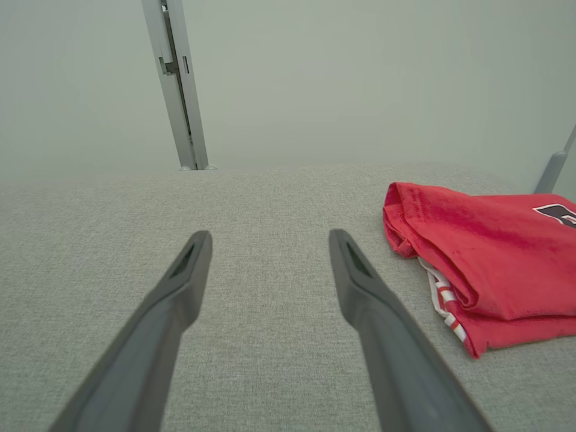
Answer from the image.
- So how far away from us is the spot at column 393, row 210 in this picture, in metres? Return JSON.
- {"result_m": 0.303}
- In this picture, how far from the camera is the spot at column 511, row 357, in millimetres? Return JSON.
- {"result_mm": 209}
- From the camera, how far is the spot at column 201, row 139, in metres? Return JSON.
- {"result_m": 0.734}
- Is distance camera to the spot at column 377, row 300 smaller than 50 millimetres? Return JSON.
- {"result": false}
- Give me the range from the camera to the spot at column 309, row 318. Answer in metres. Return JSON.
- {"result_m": 0.224}
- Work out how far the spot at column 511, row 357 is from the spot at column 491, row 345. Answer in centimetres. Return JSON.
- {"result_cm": 1.7}
